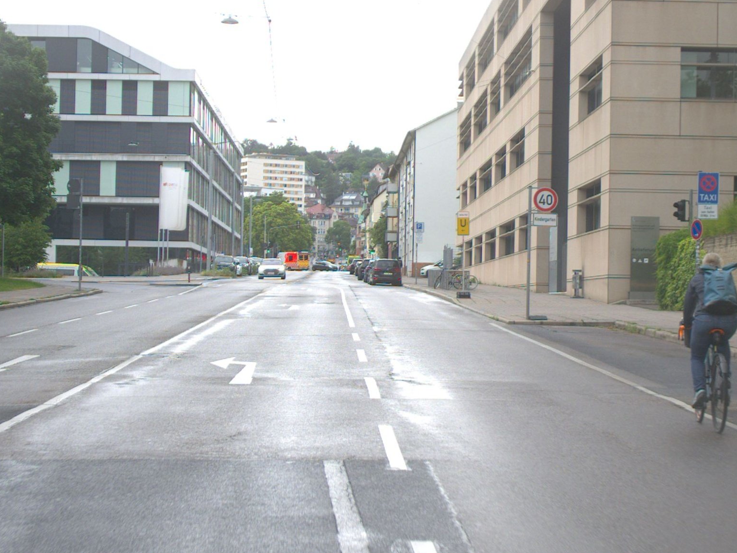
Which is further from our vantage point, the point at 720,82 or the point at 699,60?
the point at 720,82

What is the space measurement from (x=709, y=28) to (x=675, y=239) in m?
10.1

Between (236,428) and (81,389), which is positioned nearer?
(236,428)

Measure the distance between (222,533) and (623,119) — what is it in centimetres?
4652

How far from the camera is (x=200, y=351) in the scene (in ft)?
82.7

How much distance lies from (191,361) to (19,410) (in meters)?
7.40

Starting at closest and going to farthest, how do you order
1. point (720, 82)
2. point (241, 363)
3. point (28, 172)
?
point (241, 363)
point (720, 82)
point (28, 172)

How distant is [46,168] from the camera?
73.9m

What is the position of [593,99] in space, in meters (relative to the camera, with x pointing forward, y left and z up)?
(61.32, -8.38, 6.55)

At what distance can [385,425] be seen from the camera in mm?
14475

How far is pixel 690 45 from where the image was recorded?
178 feet

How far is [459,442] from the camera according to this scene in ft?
44.1

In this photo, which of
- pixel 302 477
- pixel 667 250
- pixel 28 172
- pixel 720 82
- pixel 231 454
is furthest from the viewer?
pixel 28 172

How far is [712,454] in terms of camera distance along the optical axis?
13.3m

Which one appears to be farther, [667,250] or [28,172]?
[28,172]

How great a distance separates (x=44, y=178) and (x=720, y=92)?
31.6 meters

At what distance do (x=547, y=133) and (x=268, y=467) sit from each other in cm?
6473

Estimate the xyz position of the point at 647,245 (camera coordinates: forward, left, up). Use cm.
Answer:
(5361, -908, 100)

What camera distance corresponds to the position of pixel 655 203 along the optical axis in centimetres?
5406

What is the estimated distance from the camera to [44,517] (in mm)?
9402

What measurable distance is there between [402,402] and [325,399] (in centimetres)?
82

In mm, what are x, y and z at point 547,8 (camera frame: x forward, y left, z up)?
(76539, -8349, 12404)

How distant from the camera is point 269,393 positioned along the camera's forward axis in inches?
702
